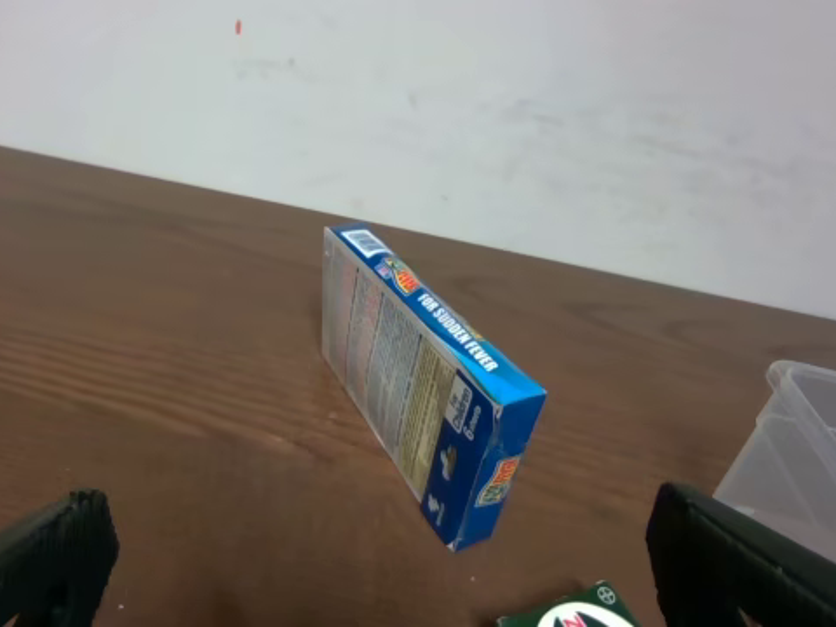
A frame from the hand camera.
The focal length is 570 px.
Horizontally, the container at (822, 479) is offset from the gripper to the right.
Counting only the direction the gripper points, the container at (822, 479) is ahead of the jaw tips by 12 centimetres.
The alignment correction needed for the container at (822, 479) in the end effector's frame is 20 centimetres right and 10 centimetres down.
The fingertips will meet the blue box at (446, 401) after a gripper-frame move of 4 centimetres right, 8 centimetres down and 15 centimetres forward.
